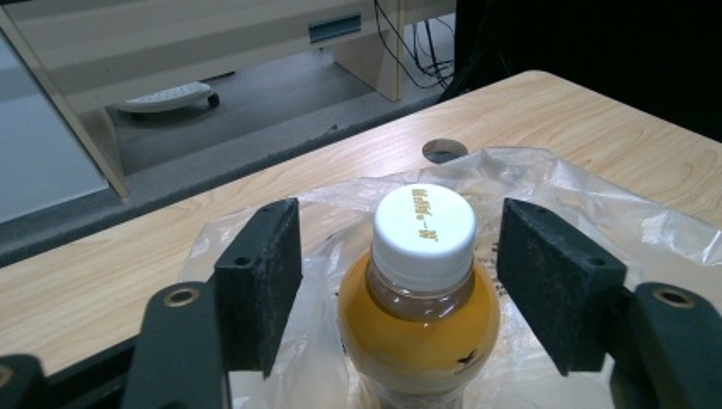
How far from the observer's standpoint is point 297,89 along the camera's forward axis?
1827 millimetres

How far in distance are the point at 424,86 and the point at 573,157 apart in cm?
147.2

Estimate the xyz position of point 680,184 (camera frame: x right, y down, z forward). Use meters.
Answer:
(0.306, -0.018, 0.349)

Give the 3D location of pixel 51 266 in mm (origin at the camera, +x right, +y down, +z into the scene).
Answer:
(-265, 54, 315)

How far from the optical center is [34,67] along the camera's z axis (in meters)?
0.992

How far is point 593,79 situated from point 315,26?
0.980 m

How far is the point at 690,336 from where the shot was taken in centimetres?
5.3

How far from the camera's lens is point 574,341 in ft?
0.237

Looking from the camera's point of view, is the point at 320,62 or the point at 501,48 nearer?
the point at 501,48

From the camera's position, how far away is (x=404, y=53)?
1.579 m

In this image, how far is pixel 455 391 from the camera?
129 mm

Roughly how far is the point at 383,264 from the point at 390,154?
1.008 ft

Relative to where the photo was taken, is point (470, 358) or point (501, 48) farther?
point (501, 48)

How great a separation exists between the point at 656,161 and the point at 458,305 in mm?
387

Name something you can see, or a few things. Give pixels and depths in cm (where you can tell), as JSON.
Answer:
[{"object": "clear plastic bag", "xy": [596, 205]}, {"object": "white cap", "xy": [423, 225], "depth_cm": 10.4}, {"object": "bottle", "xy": [418, 314], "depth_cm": 11.3}]

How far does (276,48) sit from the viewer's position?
4.230 feet

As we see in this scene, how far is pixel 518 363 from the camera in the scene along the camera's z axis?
224mm

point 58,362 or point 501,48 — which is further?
point 501,48
